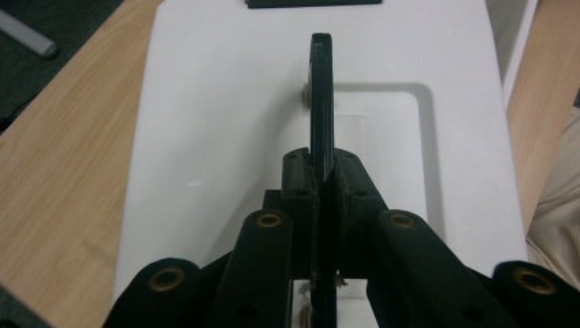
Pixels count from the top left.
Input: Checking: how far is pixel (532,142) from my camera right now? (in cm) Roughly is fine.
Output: 34 centimeters.
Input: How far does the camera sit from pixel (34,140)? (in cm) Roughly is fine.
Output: 38 centimeters.
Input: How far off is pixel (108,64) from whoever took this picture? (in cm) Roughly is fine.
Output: 41 centimeters.
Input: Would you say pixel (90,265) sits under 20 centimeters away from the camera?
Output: No.
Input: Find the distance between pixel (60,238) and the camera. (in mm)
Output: 336 millimeters.
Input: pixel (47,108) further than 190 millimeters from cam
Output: Yes.
